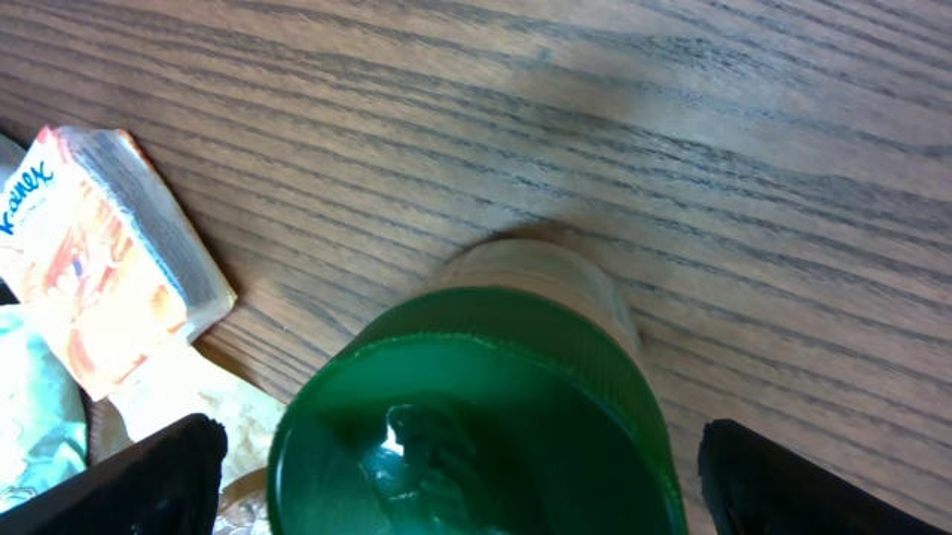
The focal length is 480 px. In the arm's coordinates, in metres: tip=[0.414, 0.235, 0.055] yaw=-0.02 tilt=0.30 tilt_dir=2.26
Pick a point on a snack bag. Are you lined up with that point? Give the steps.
Snack bag: at (110, 272)
Spot straight below the gripper: (470, 442)
Gap right in the picture ≈ -0.120 m
Gap up in the picture ≈ 0.022 m
Picture right, in the arm's axes = (cos(yaw), sin(yaw)) = (cos(-0.02), sin(-0.02)) = (1.000, -0.020)
Picture up, in the arm's axes = (-sin(yaw), cos(yaw)) = (0.020, 1.000)
Move = gap right × picture right + gap up × picture up = -0.120 × (1.000, -0.020) + 0.022 × (0.020, 1.000) = (-0.120, 0.024) m
New position = tip + move = (0.414, 0.235) + (-0.120, 0.024) = (0.294, 0.259) m
Distance to move = √((-0.120)² + 0.024²) = 0.122 m
Lined up (within 0.02 m)? 0.122 ≥ 0.02, so no
